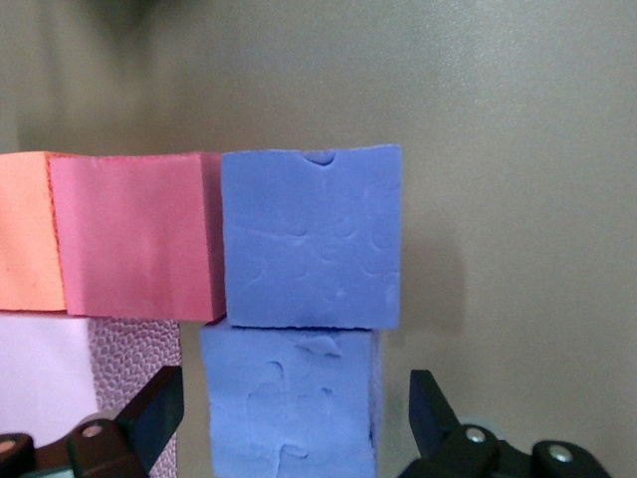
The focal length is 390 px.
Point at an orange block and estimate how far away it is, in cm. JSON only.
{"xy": [30, 259], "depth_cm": 14.4}
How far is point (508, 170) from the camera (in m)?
0.17
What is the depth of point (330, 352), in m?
0.12
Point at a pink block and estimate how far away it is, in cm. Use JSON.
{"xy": [137, 218], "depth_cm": 13.5}
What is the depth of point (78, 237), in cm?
14.0
